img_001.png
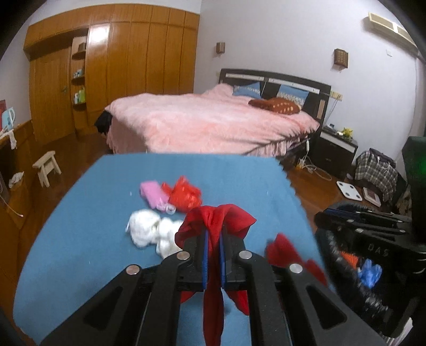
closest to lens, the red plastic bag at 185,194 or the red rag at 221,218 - the red rag
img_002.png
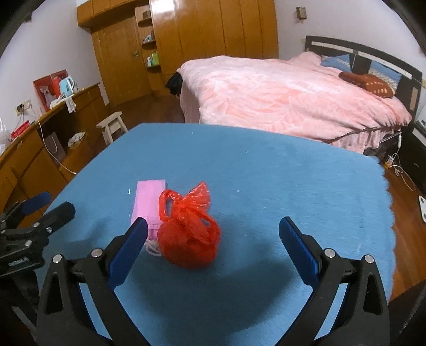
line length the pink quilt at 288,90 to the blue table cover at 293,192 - 415 millimetres
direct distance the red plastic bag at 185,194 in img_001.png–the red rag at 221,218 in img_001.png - 182 millimetres
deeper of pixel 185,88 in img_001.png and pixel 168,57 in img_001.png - pixel 185,88 in img_001.png
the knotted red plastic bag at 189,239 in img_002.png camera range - 122 millimetres
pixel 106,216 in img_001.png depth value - 262 millimetres
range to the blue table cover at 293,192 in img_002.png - 187 millimetres
